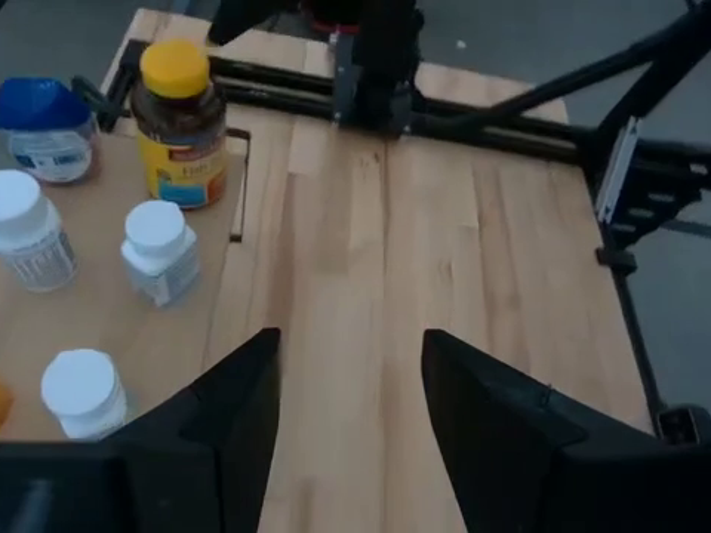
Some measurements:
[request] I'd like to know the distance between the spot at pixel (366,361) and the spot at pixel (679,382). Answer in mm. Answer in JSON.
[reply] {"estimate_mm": 1527}
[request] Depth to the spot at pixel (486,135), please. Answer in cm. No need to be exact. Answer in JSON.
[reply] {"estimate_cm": 78}
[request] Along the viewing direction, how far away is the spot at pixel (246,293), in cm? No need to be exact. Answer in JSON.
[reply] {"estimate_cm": 56}
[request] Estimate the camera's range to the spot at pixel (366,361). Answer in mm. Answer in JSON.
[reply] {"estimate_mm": 553}
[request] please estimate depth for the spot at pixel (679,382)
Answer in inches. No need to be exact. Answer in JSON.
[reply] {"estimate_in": 65}
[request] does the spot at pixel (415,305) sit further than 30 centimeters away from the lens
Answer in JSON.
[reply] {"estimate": true}
